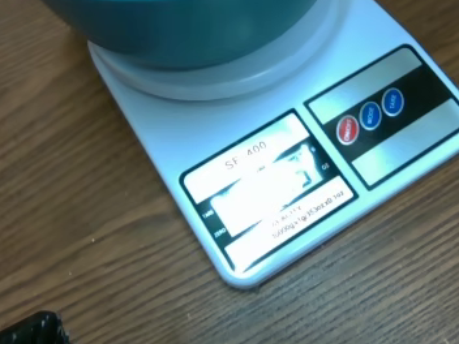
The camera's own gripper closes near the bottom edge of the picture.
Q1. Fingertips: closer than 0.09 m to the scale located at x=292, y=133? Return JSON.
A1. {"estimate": false}

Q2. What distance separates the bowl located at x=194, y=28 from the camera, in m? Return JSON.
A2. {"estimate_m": 0.159}

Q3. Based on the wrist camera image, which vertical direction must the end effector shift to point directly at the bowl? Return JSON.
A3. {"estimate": "up"}

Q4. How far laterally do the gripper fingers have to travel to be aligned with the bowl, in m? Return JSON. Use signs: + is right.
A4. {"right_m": -0.029}

